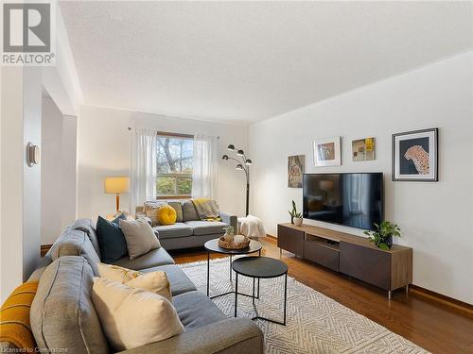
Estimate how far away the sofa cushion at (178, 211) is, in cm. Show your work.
Edge pixels: (173, 200), (182, 221)
Physical size ≈ 40.8 cm
Size in the image = √((182 - 173)² + (221 - 200)²) = 23 px
Focal length ≈ 250 px
Depth = focal length × physical size / size in the image = 250 × 40.8 / 23 = 443.5 cm
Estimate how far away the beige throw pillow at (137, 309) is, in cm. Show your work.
Edge pixels: (97, 314), (177, 314)
Physical size ≈ 31.3 cm
Size in the image = 177 - 97 = 80 px
Depth = focal length × physical size / size in the image = 250 × 31.3 / 80 = 97.8 cm
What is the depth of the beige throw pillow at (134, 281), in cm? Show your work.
Edge pixels: (97, 264), (171, 289)
Physical size ≈ 38.5 cm
Size in the image = √((171 - 97)² + (289 - 264)²) = 78 px
Depth = focal length × physical size / size in the image = 250 × 38.5 / 78 = 123.4 cm
